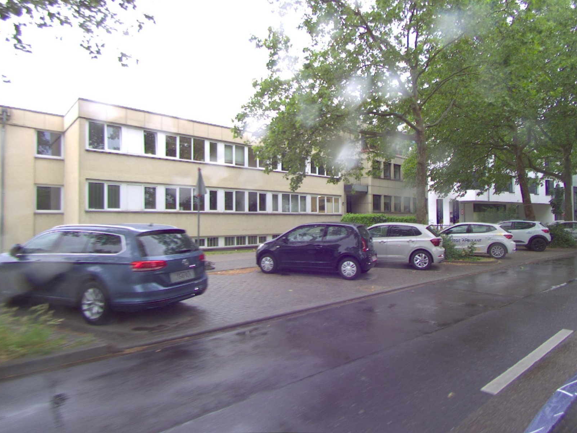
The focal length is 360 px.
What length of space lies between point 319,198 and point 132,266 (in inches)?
1029

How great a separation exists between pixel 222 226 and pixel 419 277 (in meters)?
14.0

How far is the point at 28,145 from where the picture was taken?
1809cm

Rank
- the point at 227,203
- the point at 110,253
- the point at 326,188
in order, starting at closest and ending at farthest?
the point at 110,253
the point at 227,203
the point at 326,188

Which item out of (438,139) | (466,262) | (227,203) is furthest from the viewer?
(227,203)

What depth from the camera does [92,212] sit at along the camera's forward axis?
16797 millimetres

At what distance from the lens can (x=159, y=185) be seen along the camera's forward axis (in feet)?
62.4

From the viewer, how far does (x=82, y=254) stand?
555 centimetres

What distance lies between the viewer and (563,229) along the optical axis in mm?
20888

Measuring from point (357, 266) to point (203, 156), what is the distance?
46.9ft

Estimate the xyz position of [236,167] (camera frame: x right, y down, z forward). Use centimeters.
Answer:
(-325, -293, 2218)

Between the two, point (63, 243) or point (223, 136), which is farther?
point (223, 136)

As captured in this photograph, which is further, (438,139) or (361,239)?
(438,139)

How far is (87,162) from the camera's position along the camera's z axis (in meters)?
16.6

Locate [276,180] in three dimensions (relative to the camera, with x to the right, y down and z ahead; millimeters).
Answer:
(-822, -2314, 24304)

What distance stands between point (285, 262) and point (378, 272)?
2.72 m

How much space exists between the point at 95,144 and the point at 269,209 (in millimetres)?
11060

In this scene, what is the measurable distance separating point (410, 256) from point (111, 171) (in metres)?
14.3

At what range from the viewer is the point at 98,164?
17.0 metres

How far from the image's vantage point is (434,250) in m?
11.1

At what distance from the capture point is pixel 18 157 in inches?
701

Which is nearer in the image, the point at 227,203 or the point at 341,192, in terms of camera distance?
the point at 227,203

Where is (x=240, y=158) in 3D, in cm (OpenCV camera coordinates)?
(-306, -355, 2275)
